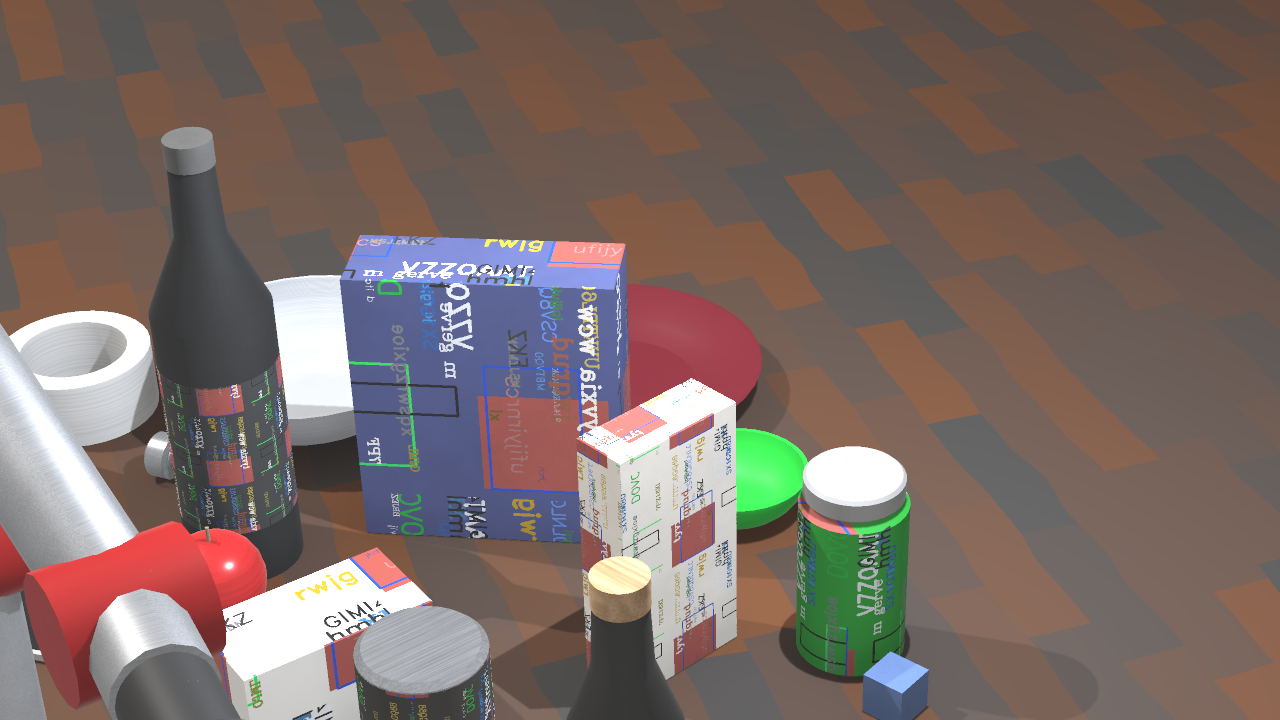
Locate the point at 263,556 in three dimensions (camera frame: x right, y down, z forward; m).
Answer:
(-0.242, 0.126, 1.473)

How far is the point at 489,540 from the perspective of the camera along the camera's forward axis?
1.514 metres

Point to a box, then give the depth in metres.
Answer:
[667,514], 1.325 metres

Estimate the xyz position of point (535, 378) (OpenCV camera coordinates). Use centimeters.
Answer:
(-6.6, 1.2, 144.4)

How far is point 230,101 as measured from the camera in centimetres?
210.3

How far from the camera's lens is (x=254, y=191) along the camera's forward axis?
6.394 ft

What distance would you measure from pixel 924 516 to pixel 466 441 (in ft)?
1.013

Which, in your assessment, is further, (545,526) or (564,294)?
(545,526)

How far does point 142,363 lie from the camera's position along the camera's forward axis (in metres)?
1.630

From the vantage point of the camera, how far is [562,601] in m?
1.456

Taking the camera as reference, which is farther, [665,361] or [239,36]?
[239,36]

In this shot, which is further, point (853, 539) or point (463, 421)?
point (463, 421)

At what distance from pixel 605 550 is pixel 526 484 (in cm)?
17.5

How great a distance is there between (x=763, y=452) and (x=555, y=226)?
0.397 m

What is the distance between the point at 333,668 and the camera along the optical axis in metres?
1.314

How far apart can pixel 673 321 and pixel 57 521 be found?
73.7 centimetres

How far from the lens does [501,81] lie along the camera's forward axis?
2125 mm

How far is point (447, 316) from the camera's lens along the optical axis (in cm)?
142.7
